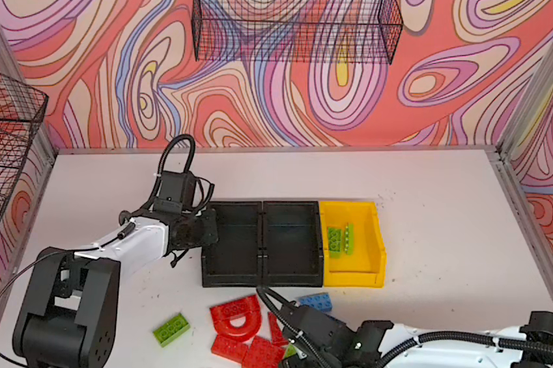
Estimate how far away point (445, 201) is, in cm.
114.3
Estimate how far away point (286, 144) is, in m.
1.275
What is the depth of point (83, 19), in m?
1.010
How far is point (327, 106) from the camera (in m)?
1.196
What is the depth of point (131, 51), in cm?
107.2
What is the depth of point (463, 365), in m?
0.515
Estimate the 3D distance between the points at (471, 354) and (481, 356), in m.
0.011
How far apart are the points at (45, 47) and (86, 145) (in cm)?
29.5
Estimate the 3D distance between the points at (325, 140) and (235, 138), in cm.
24.0
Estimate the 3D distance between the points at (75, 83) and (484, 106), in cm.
99.8
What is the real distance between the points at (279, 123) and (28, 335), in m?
0.852
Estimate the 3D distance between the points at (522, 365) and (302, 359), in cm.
37.5
